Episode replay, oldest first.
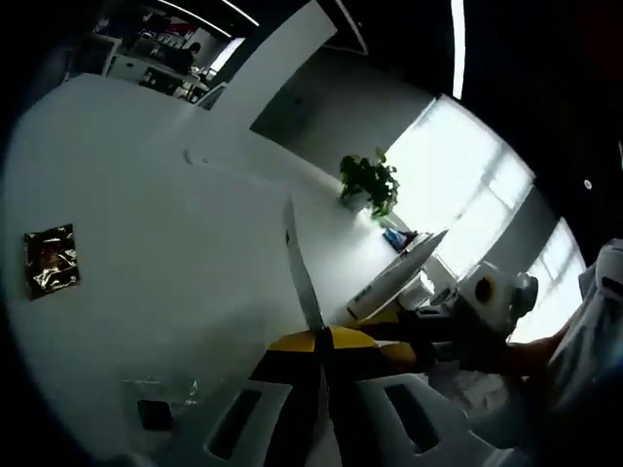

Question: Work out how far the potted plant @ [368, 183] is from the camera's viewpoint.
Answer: Roughly 39.2in.

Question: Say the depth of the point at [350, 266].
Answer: Roughly 18.0in.

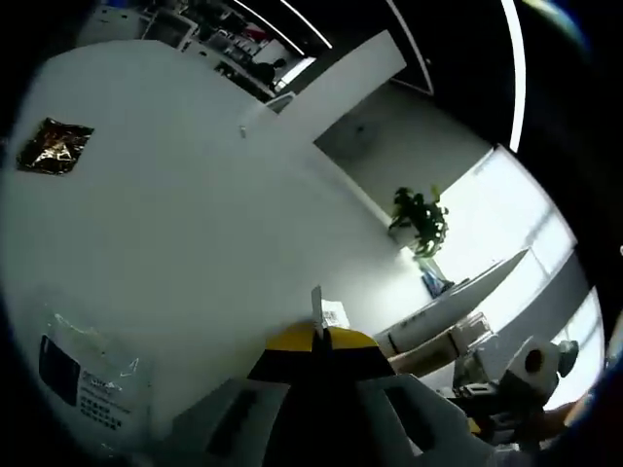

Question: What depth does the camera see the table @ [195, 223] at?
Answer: Roughly 5.2in.

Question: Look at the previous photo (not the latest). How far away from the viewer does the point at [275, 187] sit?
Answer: Roughly 20.9in.

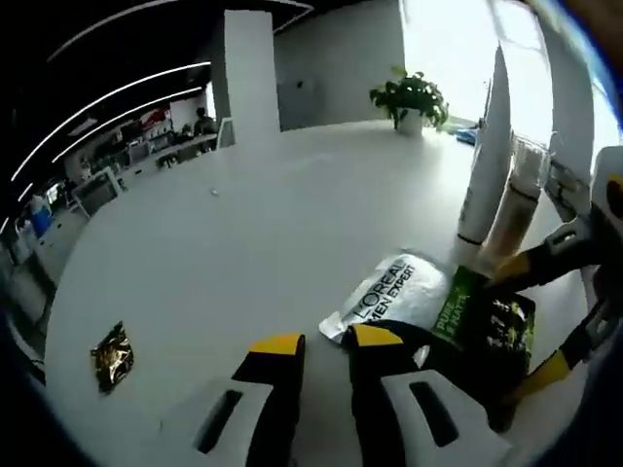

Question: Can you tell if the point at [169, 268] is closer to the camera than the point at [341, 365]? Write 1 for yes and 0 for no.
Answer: 0

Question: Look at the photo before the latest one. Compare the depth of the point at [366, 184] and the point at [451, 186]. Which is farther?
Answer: The point at [366, 184].

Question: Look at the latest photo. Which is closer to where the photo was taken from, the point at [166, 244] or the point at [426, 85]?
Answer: The point at [166, 244].

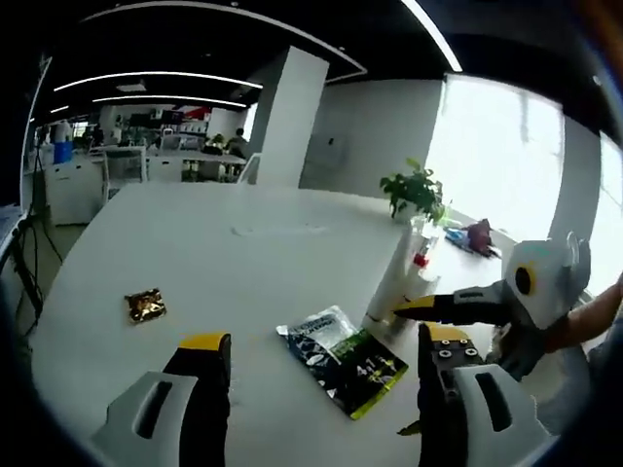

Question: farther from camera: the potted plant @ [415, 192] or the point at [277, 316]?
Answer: The potted plant @ [415, 192].

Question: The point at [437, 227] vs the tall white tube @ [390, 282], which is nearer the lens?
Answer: The tall white tube @ [390, 282].

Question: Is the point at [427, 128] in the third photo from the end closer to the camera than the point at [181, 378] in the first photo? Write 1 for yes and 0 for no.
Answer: 0

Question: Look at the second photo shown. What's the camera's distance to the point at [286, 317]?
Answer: Roughly 5.7in.

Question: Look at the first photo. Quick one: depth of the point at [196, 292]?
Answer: Roughly 6.3in.

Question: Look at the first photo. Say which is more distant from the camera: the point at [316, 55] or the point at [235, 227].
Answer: The point at [316, 55].

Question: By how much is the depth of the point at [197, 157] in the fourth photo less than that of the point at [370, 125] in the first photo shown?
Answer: 19.6in.

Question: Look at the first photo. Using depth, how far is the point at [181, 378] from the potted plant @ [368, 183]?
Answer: Roughly 40.7in.

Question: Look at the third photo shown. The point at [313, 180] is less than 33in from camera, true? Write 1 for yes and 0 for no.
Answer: 1

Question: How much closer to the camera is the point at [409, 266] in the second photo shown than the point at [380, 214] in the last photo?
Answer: 9.9in.

